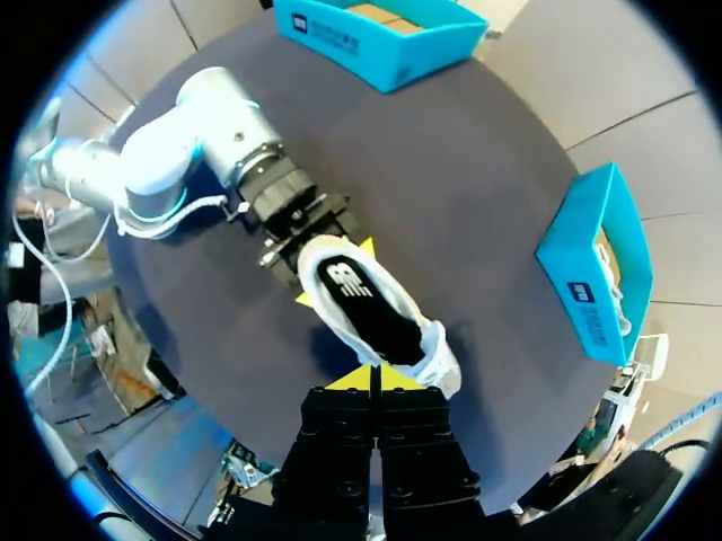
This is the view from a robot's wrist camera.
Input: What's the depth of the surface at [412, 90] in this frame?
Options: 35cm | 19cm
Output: 35cm
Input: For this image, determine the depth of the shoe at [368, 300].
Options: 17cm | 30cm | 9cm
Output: 30cm
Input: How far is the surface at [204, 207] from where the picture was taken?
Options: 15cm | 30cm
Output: 30cm
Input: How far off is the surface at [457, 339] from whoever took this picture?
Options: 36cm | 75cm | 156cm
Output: 36cm
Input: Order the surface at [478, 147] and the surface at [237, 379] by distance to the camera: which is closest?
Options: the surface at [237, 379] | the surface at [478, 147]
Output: the surface at [237, 379]
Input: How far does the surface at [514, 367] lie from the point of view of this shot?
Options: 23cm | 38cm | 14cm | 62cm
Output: 38cm
